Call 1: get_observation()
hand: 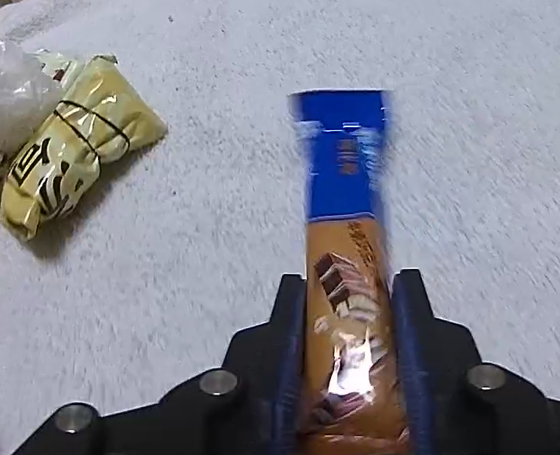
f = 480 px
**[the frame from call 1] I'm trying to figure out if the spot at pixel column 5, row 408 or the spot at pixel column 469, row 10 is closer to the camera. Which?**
The spot at pixel column 5, row 408.

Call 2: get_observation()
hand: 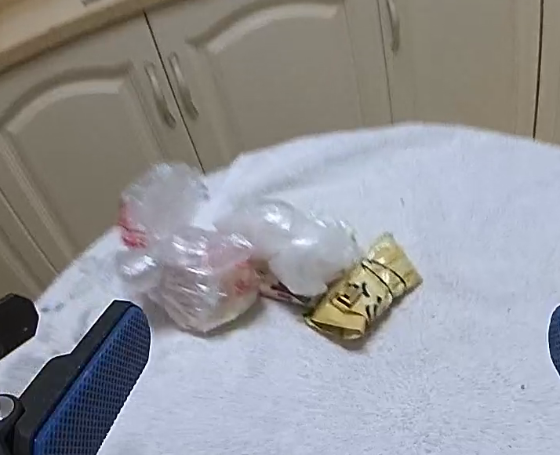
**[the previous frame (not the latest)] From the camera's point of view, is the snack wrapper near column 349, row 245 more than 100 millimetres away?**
Yes.

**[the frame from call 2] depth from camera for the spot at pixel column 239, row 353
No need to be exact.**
299 millimetres.

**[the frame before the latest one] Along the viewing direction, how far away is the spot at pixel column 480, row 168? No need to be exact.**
142 millimetres.

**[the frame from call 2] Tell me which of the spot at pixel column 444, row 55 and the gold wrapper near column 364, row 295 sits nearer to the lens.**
The gold wrapper near column 364, row 295.

